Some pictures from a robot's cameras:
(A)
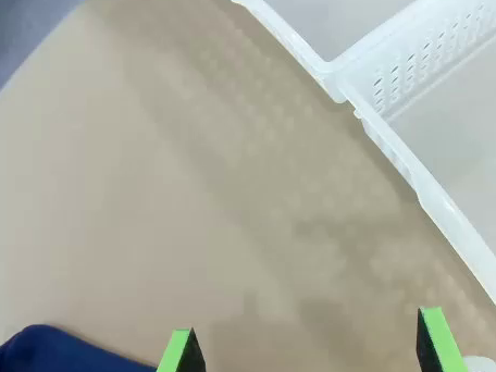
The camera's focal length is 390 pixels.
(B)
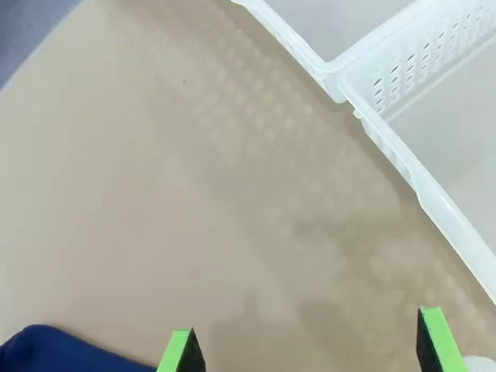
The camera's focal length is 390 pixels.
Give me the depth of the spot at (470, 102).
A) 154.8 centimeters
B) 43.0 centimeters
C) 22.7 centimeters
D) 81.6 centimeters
C) 22.7 centimeters
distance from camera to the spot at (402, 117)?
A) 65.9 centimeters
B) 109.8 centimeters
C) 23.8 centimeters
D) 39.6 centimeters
C) 23.8 centimeters
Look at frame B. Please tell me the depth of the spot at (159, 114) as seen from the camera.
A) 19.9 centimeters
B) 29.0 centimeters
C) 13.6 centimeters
B) 29.0 centimeters
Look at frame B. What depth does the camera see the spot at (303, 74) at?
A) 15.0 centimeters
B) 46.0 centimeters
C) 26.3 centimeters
C) 26.3 centimeters
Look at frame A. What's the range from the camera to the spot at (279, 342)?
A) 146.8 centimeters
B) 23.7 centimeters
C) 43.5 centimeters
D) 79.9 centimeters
B) 23.7 centimeters
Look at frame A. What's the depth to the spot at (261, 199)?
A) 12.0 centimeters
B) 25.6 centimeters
B) 25.6 centimeters
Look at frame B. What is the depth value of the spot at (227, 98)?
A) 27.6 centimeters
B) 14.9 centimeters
A) 27.6 centimeters
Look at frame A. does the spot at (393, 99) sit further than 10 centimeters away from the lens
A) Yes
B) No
A) Yes
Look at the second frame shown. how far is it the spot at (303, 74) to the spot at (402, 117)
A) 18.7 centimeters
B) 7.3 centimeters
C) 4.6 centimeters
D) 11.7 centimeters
B) 7.3 centimeters
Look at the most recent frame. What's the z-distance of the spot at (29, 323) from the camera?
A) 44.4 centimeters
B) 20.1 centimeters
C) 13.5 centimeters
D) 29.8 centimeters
D) 29.8 centimeters
